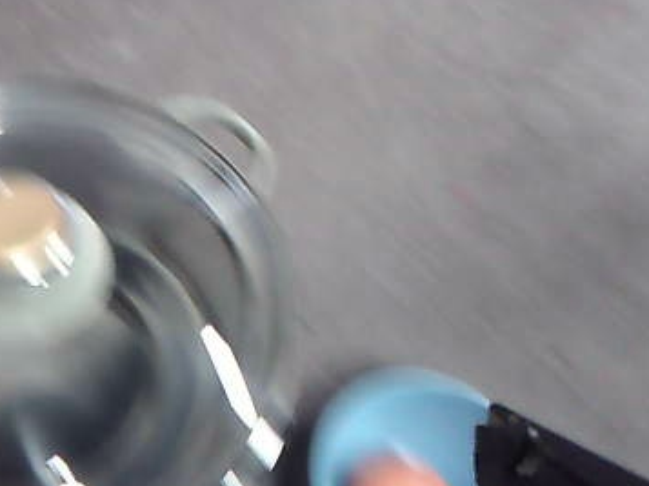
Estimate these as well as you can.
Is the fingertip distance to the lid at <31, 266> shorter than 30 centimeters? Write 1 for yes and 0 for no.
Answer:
1
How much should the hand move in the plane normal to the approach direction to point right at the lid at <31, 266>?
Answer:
left by 6.4 centimeters / down by 3.4 centimeters
